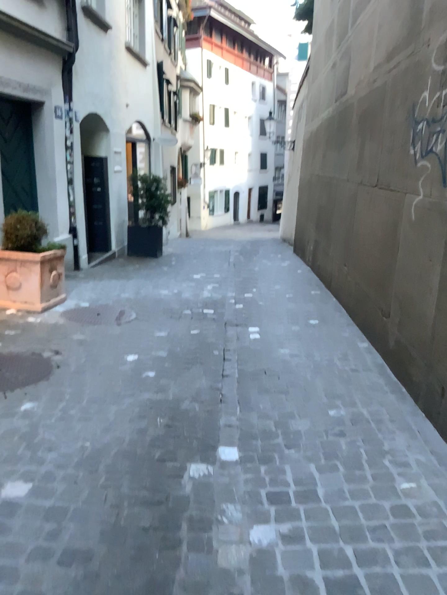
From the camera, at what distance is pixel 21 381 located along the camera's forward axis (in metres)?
3.18

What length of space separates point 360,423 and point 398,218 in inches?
59.4

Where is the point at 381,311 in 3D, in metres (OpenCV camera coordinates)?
(1.17, 0.15, 3.67)

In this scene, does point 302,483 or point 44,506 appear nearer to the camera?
point 44,506

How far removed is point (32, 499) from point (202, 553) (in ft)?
2.41

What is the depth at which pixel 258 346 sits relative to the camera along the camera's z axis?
4.07m

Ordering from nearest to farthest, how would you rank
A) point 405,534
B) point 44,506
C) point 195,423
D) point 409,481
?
point 405,534 < point 44,506 < point 409,481 < point 195,423

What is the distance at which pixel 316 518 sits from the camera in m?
1.91

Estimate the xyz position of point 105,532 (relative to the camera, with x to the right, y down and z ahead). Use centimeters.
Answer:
(-43, 88, 181)

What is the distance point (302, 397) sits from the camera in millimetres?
3041

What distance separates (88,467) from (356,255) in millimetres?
3337

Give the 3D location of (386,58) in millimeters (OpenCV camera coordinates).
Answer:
(1285, -1829, 3916)

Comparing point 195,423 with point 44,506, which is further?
point 195,423

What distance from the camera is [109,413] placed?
2766 millimetres

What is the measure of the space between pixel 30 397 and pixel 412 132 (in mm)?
2859

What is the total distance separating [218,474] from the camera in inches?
87.1

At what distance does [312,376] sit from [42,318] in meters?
2.69

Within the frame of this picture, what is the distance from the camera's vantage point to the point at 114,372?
11.1 feet

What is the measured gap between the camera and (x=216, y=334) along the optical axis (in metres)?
4.38

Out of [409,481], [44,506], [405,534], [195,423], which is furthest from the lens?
[195,423]

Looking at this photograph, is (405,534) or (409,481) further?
(409,481)

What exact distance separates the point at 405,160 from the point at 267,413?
1880 millimetres

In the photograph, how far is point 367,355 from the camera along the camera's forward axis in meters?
3.78
